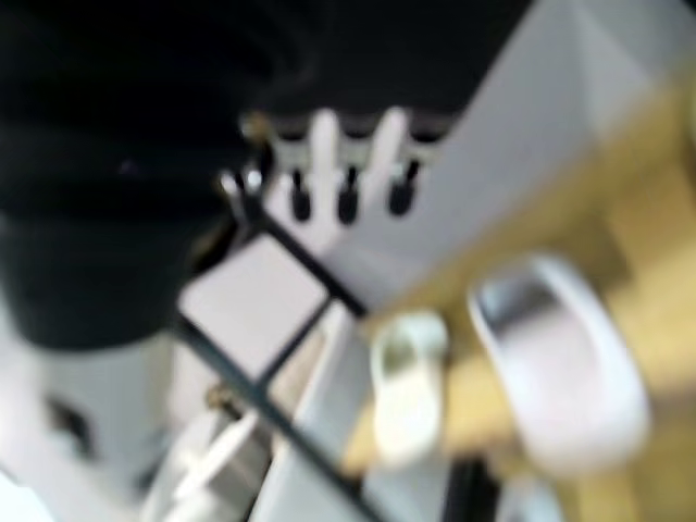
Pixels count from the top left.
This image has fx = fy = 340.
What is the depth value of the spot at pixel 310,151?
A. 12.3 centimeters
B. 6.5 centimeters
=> A
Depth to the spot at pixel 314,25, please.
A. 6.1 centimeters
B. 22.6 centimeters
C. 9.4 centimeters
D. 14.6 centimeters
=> A
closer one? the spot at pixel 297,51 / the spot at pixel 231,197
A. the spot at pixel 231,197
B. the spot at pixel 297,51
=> B
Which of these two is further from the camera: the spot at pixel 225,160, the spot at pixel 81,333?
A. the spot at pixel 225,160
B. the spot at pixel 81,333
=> B
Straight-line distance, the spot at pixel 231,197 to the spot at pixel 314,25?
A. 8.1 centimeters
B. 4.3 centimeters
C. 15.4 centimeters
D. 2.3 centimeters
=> A
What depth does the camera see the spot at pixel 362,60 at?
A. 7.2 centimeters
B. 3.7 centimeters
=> A
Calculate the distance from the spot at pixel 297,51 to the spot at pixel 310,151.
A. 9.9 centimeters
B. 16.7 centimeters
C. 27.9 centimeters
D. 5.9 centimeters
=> D
